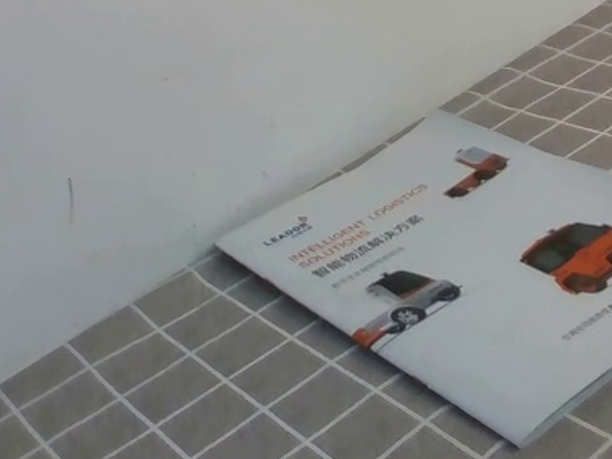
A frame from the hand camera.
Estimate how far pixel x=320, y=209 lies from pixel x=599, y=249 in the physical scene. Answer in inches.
It's about 8.2 in.
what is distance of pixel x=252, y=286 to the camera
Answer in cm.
It's 63.9 cm away.
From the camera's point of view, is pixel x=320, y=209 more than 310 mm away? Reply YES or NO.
YES
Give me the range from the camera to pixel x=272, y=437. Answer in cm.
That's 51.2 cm.
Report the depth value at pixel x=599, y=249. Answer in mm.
About 582 mm from the camera.
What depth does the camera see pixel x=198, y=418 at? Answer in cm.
I'd say 53.9 cm.
